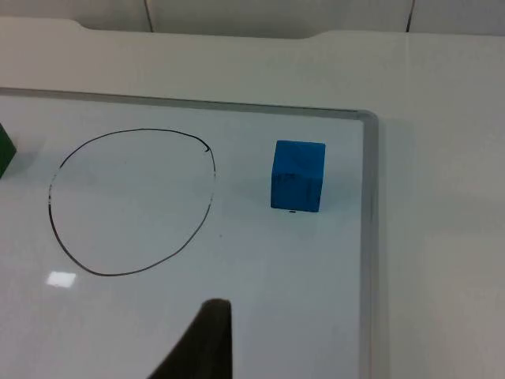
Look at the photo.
1. So in this shot, is the whiteboard seen at (137,193) right or left of the solid blue cube seen at (298,161)?
left
2. Would the robot find the solid blue cube seen at (298,161) too wide for its fingers, which open to 100 mm? Yes or no?
No
